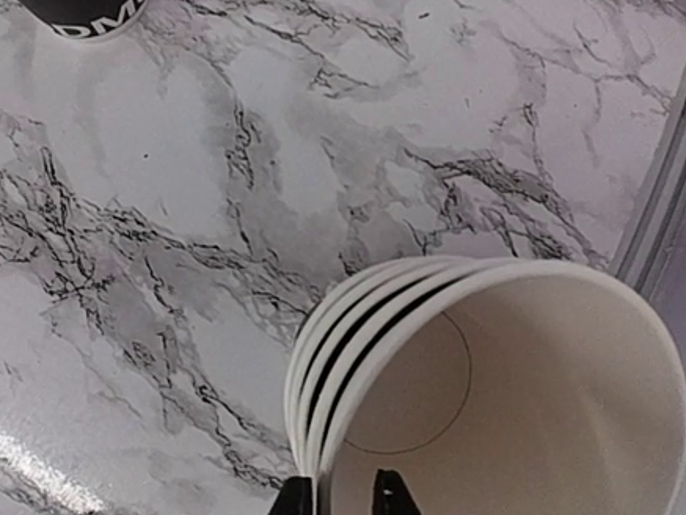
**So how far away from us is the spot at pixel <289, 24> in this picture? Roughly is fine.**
0.27 m

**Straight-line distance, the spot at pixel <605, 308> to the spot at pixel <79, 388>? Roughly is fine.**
0.24 m

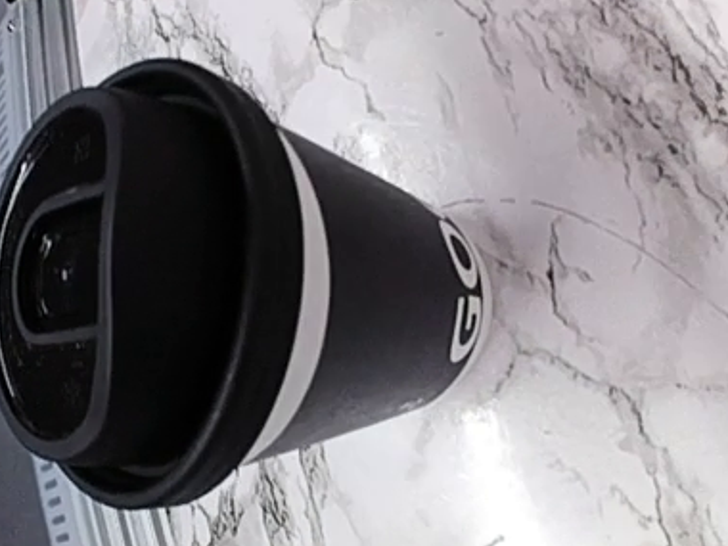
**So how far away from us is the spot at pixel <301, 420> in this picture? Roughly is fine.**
0.11 m

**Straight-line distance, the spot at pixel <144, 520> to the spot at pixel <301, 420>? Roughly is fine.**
0.21 m

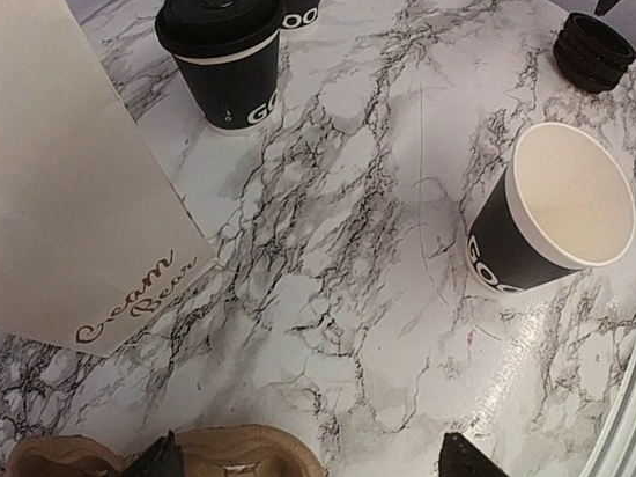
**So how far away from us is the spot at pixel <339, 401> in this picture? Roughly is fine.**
0.24 m

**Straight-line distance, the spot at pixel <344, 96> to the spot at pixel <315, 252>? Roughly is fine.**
0.15 m

